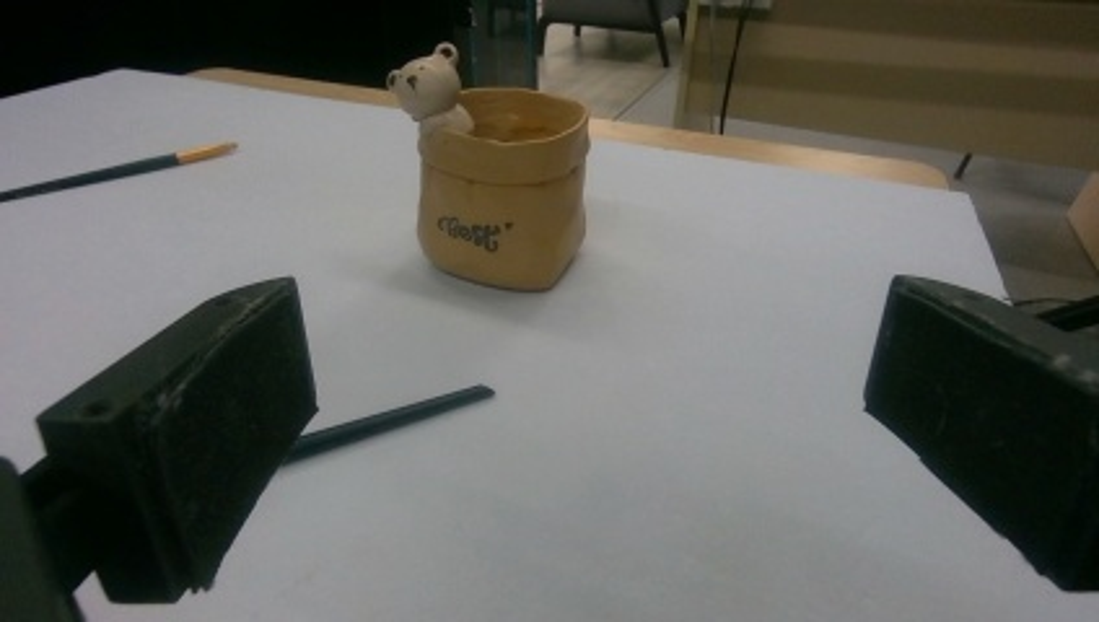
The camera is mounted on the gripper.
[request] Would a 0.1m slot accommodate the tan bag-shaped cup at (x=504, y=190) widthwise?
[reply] yep
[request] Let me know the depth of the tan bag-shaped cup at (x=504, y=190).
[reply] 24.3cm
